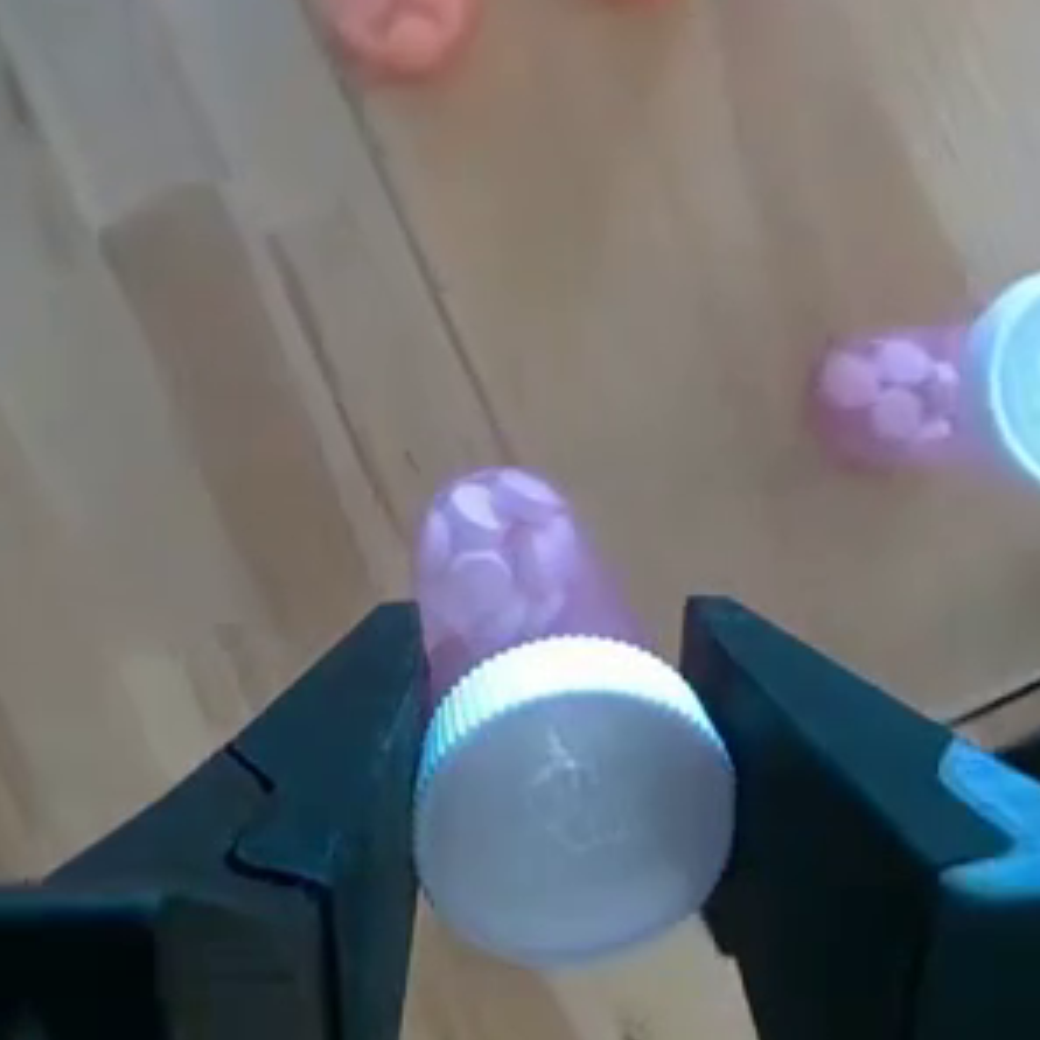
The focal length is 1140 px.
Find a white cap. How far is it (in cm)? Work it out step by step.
Location: (579, 789)
Edge pixels: (574, 639), (574, 961)
Size in pixels = 961 - 639 = 322 px
True size ≈ 2.5 cm
Depth = focal length × true size / size in pixels = 1140 × 2.5 / 322 = 8.9 cm
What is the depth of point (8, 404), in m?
0.33
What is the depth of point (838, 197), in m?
0.19
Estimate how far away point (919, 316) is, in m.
0.19
